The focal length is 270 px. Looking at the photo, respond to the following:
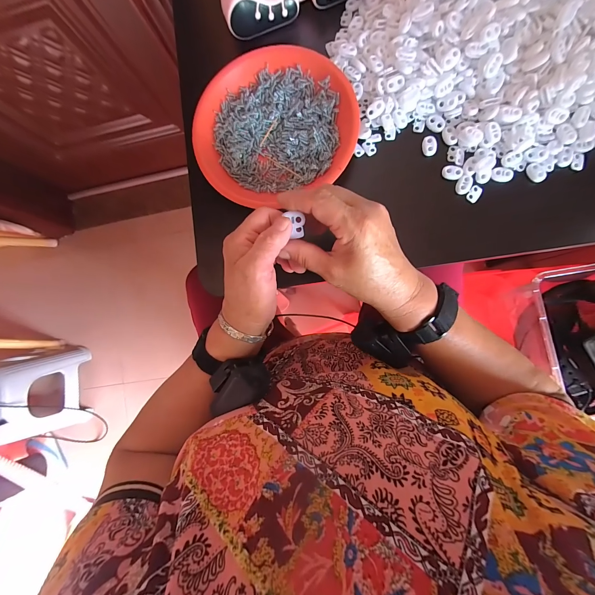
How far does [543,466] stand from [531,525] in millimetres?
51

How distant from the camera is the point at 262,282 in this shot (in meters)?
0.23

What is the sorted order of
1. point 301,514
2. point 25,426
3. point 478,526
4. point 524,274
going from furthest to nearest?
point 25,426
point 524,274
point 301,514
point 478,526

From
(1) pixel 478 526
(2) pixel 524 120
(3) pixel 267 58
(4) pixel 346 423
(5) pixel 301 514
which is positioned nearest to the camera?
(1) pixel 478 526

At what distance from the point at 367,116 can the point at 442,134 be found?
9.1 cm

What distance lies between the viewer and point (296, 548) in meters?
0.15

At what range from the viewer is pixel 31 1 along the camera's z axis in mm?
541

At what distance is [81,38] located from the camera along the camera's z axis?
0.62 meters

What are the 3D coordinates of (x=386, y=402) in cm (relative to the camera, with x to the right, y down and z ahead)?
(7.2, 8.5, 21.7)

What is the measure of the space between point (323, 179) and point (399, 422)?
262 millimetres

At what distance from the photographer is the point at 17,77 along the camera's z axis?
686 millimetres

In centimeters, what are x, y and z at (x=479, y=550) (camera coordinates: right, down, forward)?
(9.4, 13.1, 13.9)

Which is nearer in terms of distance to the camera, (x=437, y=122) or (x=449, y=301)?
(x=449, y=301)

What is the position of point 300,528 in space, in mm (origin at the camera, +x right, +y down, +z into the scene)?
(2, 139, 162)

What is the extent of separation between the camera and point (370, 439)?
19.6 cm

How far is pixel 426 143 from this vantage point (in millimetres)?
317

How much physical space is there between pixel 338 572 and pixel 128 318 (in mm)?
1503

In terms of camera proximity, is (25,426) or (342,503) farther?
(25,426)

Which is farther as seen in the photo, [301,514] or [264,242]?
[264,242]

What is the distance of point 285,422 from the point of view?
0.22 metres

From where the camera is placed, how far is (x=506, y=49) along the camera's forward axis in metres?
0.28

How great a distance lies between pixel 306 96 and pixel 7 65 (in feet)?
2.76

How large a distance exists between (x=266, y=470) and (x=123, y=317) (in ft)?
4.73
